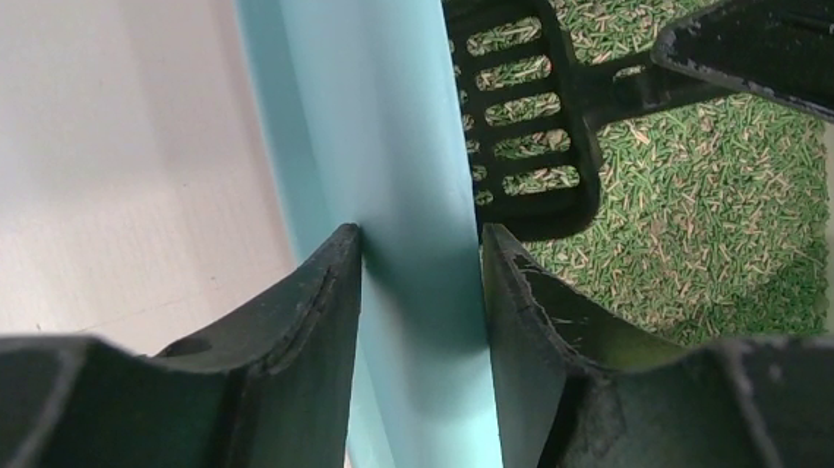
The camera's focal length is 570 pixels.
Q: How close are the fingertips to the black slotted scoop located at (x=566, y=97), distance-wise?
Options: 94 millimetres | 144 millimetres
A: 94 millimetres
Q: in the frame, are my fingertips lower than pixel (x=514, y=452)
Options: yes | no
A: no
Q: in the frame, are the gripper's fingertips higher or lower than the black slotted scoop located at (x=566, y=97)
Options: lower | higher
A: lower
